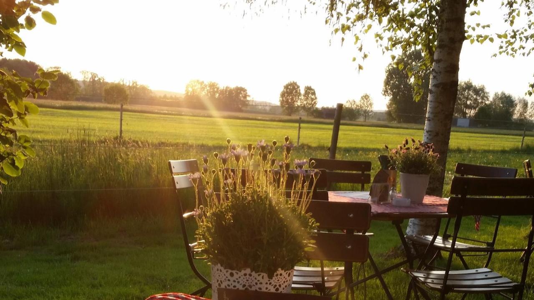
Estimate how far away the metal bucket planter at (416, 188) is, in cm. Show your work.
Opposite edges: (414, 174), (414, 203)
Actual size ~ 20.2 cm
Apparent size = 203 - 174 = 29 px
Focal length ~ 510 px
Distance from the camera = focal length * actual size / apparent size = 510 * 20.2 / 29 = 355.2 cm
